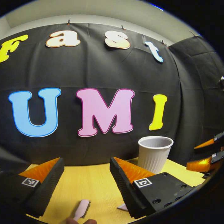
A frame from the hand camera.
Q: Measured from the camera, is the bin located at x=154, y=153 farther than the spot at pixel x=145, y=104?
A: No.
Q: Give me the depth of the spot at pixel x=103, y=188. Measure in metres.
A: 0.393
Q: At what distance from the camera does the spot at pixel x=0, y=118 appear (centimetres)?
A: 31.5
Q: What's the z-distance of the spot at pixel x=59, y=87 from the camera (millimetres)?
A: 443
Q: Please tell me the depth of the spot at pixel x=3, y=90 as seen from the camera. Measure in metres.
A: 0.305
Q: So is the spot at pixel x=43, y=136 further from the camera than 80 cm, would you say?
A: No.
